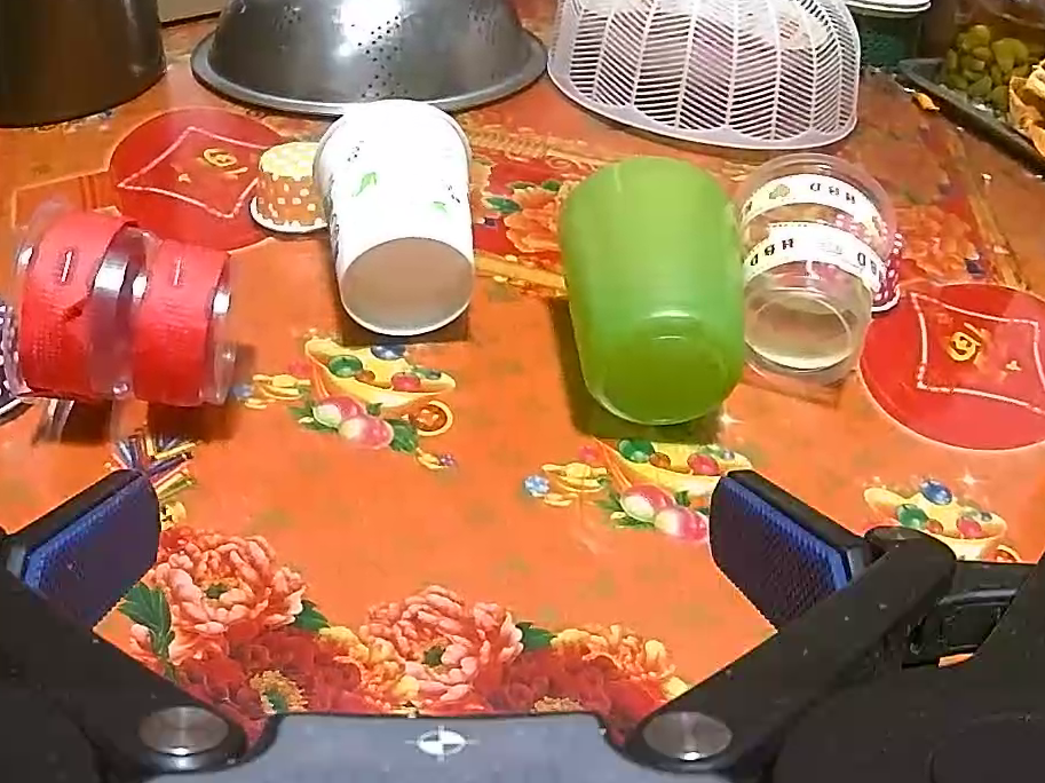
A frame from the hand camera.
Let's figure out how wide the solid lime-green cup seen at [651, 291] is. Use centimetres.

6.3

What would the solid lime-green cup seen at [651, 291] measure tip to tip? Use centimetres.

10.0

Length of the white paper cup seen at [400, 216]? Use centimetres.

9.9

Estimate depth: the solid lime-green cup seen at [651, 291]. Use centimetres.

27.7

quick check: the white paper cup seen at [400, 216] or the colander closer to cam?

white paper cup

Which one's further back, the food cover or the orange-red table covering?

food cover

